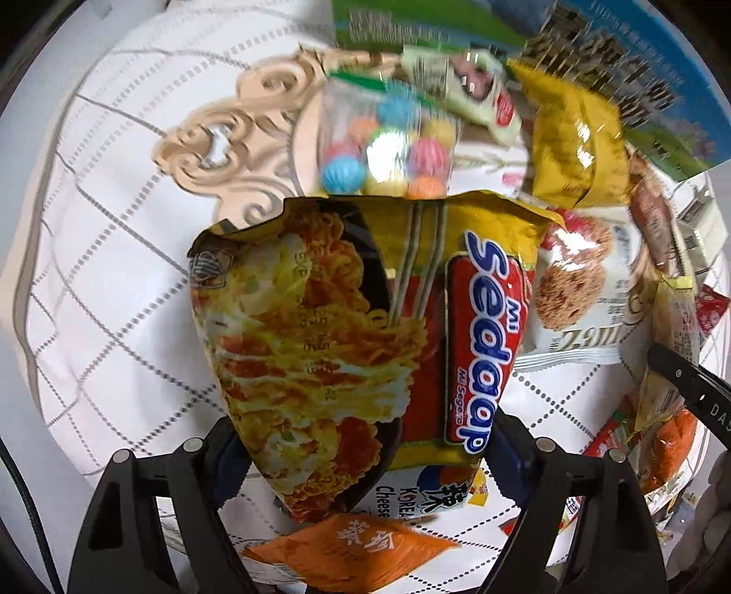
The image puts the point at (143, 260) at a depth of eleven centimetres.
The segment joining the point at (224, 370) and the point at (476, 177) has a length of twelve centimetres.
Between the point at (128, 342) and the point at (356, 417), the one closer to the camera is the point at (356, 417).
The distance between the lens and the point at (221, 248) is six centimetres.
